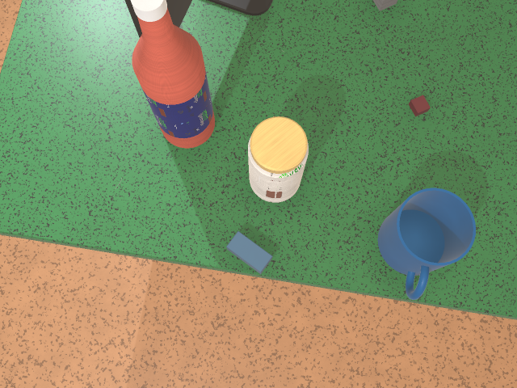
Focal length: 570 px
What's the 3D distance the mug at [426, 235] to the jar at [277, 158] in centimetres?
Somewhere around 25.4cm.
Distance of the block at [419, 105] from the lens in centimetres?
Estimated at 78.2cm.
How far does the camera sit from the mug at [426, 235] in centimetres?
Roughly 74.7cm.
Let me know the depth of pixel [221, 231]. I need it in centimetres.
I'd estimate 75.2cm.
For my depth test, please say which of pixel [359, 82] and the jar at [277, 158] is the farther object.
pixel [359, 82]
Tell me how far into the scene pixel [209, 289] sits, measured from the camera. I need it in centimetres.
It's about 147.1cm away.
